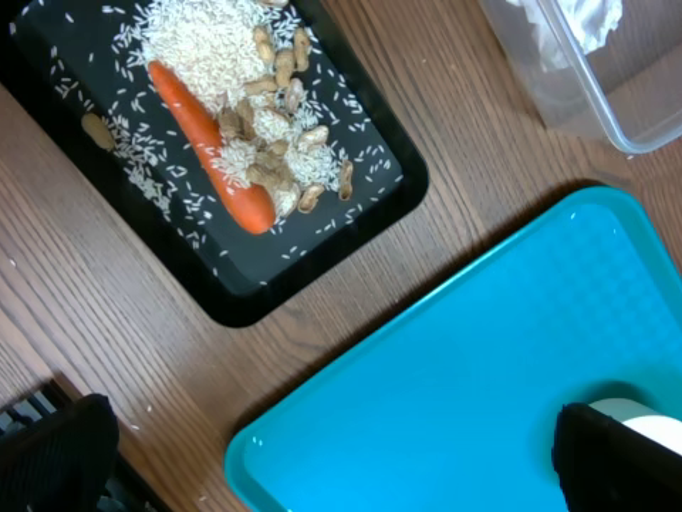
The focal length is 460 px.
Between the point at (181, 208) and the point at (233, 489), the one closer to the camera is the point at (181, 208).
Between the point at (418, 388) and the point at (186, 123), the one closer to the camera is the point at (186, 123).
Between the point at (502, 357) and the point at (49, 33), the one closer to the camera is the point at (49, 33).
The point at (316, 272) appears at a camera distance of 35.1 centimetres.
